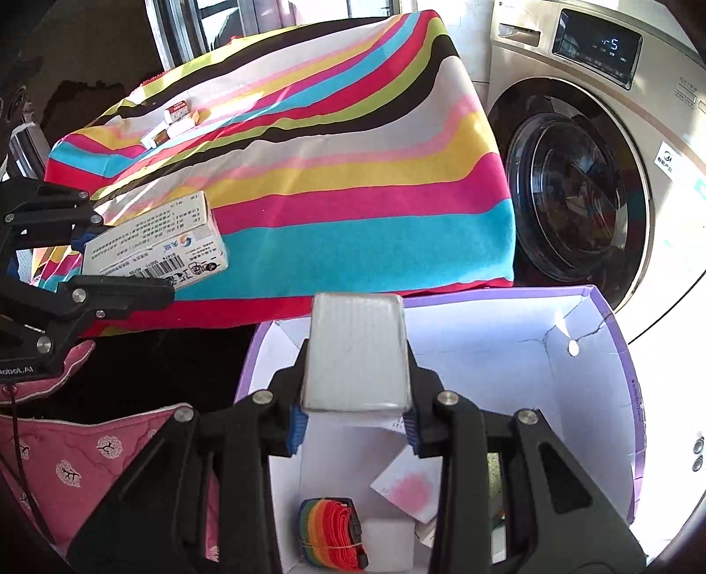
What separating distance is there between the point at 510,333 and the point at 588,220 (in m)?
0.389

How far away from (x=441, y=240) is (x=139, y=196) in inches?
17.10

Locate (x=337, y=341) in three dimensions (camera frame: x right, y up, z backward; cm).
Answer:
(-0.8, -2.3, -9.7)

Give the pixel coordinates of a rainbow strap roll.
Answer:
(331, 534)

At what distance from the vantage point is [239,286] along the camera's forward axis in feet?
0.648

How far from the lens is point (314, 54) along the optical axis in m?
0.476

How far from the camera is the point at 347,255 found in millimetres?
199

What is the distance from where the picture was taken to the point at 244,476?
1.84 inches

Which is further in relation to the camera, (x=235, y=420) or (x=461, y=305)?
(x=461, y=305)

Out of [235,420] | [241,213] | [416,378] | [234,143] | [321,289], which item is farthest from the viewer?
[234,143]

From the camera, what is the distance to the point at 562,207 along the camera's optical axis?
0.487 metres

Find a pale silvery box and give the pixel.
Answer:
(356, 353)

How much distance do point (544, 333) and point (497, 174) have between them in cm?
20.9

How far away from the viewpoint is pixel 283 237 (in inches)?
8.40

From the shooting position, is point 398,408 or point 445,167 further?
point 445,167

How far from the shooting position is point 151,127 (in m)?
0.523

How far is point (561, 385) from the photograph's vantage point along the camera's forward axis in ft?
0.794

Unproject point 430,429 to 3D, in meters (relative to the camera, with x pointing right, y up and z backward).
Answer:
(0.022, -0.046, -0.071)

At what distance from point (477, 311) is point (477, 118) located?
19.0 cm
